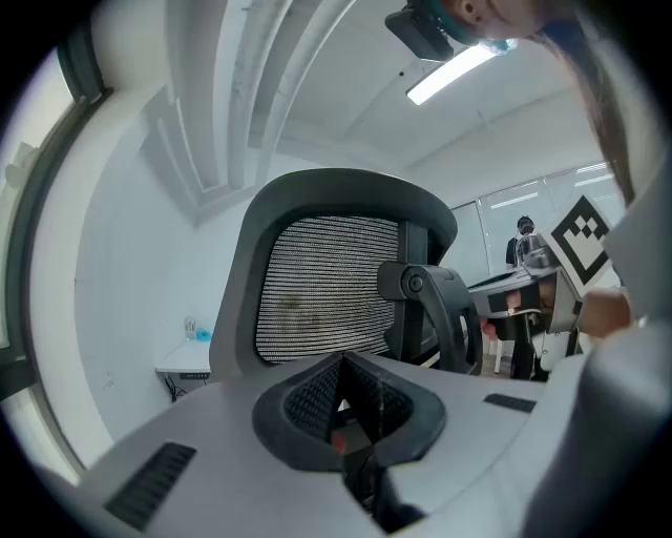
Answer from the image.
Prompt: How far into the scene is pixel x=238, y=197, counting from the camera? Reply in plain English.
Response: Measured from the camera, pixel x=238, y=197 is 1205 mm away.

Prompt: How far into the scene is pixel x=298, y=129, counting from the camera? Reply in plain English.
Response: Measured from the camera, pixel x=298, y=129 is 1665 mm away.

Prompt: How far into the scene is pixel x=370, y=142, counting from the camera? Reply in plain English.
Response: Measured from the camera, pixel x=370, y=142 is 2159 mm away.

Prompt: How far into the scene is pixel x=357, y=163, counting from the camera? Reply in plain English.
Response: Measured from the camera, pixel x=357, y=163 is 2086 mm away.

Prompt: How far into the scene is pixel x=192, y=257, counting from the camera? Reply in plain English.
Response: Measured from the camera, pixel x=192, y=257 is 965 mm away.

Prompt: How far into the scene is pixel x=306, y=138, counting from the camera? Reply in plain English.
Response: Measured from the camera, pixel x=306, y=138 is 1698 mm away.

